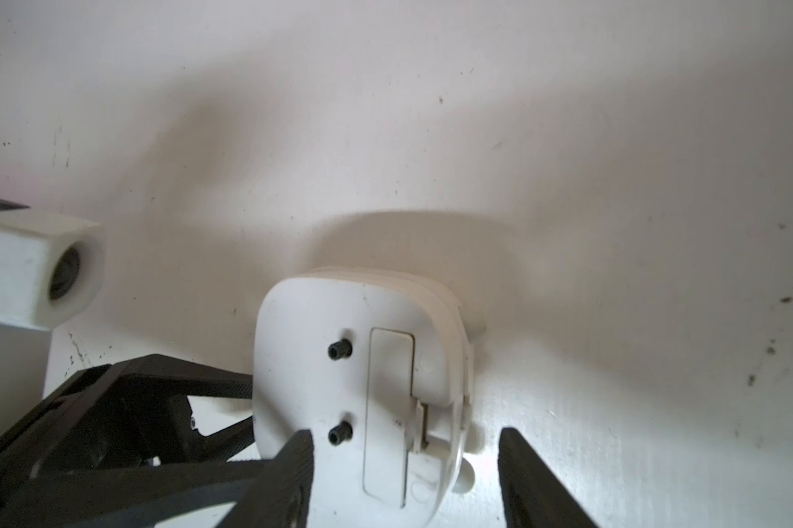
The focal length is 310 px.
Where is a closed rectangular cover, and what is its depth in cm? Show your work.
Pixel: (387, 409)
Edge pixels: (386, 504), (395, 331)
Size in pixels = sqrt((395 - 386)^2 + (504 - 331)^2) = 173 px
True size: about 5.6 cm
Depth = focal length * true size / size in pixels = 310 * 5.6 / 173 = 10.0 cm
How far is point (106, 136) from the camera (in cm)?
23.0
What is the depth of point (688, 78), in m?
0.10
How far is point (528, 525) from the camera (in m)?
0.08
